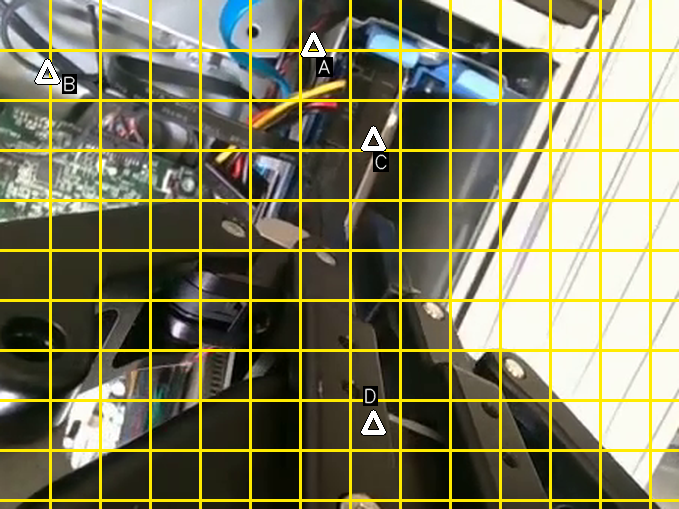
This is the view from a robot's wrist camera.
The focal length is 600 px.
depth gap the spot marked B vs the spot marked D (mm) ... 206
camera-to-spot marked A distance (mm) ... 232
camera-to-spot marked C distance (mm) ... 202
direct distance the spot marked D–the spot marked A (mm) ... 186
